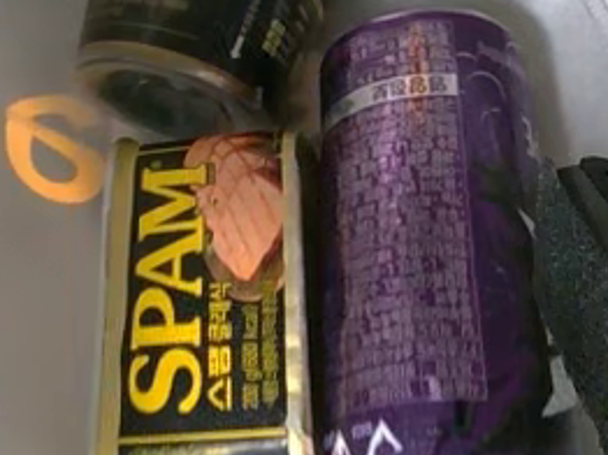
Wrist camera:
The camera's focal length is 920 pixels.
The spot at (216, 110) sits 24.8 cm from the camera.
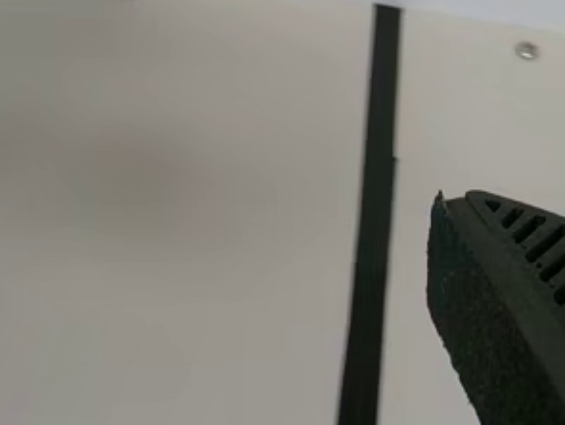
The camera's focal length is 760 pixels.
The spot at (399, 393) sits 37.3 cm from the camera.
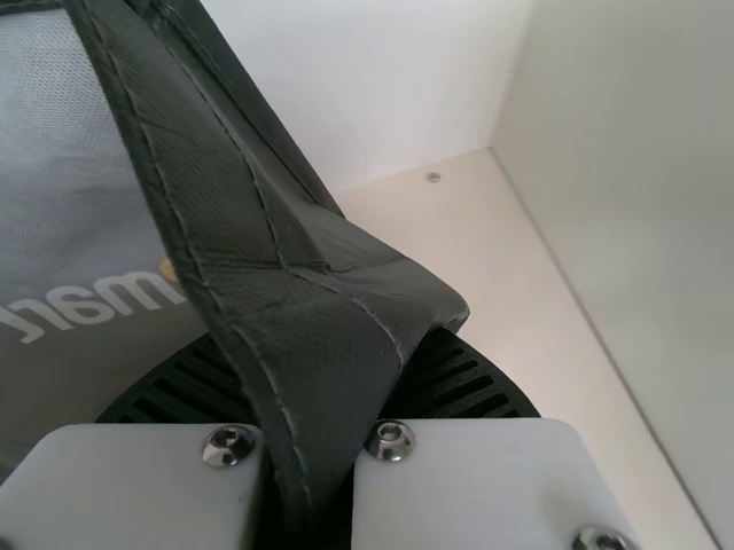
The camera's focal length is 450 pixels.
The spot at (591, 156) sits 38.8 cm from the camera.
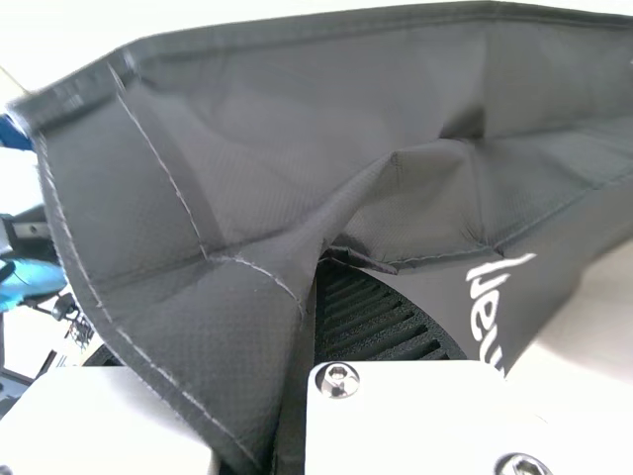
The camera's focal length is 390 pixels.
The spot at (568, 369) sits 35.6 cm from the camera.
